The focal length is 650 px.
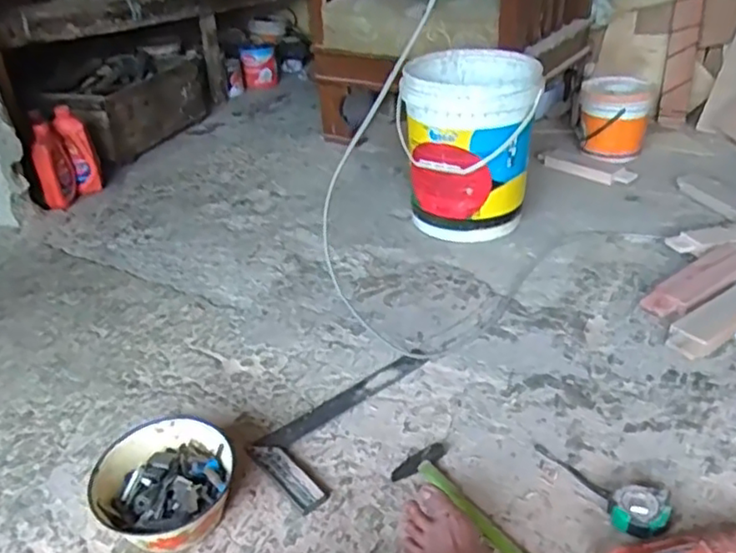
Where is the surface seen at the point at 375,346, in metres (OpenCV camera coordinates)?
(0.015, 0.128, 1.204)

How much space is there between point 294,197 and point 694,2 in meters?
1.450

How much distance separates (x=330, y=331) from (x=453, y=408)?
0.310 metres

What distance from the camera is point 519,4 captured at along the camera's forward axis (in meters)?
1.713

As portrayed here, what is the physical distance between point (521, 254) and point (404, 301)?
0.320 metres

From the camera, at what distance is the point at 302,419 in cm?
104.4

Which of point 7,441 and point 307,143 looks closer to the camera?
point 7,441

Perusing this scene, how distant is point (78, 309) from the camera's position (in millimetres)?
1351

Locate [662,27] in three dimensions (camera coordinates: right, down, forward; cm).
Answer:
(96.7, -81.6, 215.1)

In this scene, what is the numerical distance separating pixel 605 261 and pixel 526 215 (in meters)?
0.264

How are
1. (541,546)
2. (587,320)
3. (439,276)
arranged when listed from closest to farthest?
(541,546) → (587,320) → (439,276)

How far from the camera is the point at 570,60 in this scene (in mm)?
2175

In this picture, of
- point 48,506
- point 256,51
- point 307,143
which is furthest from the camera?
point 256,51

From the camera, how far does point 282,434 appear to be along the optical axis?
1.031 metres

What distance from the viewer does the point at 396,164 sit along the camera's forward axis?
1.954 metres

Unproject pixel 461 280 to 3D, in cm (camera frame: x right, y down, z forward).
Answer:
(20.0, 0.8, 139.4)

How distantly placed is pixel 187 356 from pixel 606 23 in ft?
5.872

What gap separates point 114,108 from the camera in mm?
2022

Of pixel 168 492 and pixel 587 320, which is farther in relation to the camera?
pixel 587 320

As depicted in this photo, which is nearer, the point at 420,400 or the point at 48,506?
the point at 48,506

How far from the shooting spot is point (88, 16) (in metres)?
2.111

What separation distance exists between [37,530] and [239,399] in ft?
1.147

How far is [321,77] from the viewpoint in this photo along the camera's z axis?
2130mm
